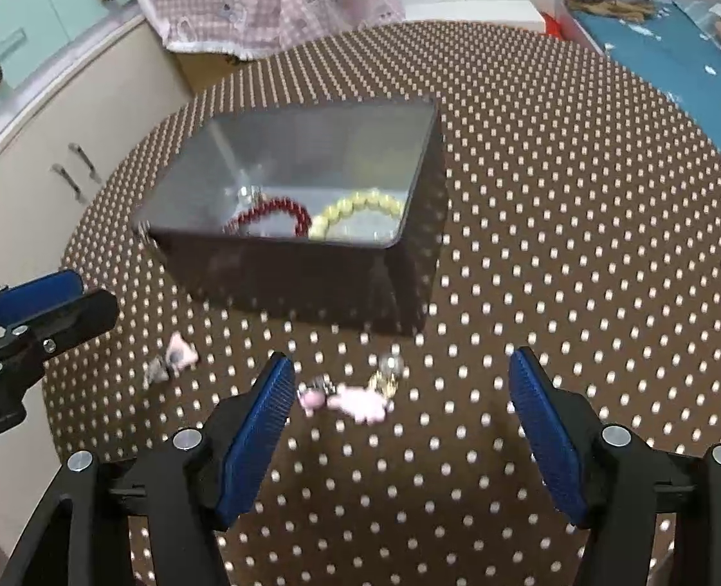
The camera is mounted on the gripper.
1. Quick one: pixel <292, 276> or pixel <608, 139>, which is farther out from the camera?
Pixel <608, 139>.
2. Quick one: pixel <536, 250> or pixel <550, 545>, which is farther out from the camera?
Pixel <536, 250>.
3. Quick one: pixel <658, 546> or pixel <437, 211>, which is farther out from the camera?
Pixel <437, 211>.
4. Give me the depth of pixel <653, 437>. [cm]
~12.9 cm.
5. Give me the direct distance from pixel <536, 250> to pixel <550, 545>. [cm]
~14.6 cm.
